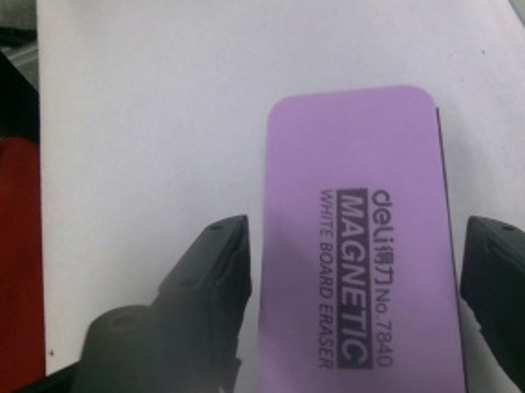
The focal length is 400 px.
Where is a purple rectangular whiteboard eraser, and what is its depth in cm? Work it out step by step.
Position in the image: (361, 366)
Opposite edges: (264, 262), (452, 262)
Apparent span = 452 - 264 = 188 px
Real span: about 4.1 cm
Distance = focal length * real span / apparent span = 400 * 4.1 / 188 = 8.7 cm
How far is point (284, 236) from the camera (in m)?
0.09
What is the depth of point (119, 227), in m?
0.15
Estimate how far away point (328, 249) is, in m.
0.09
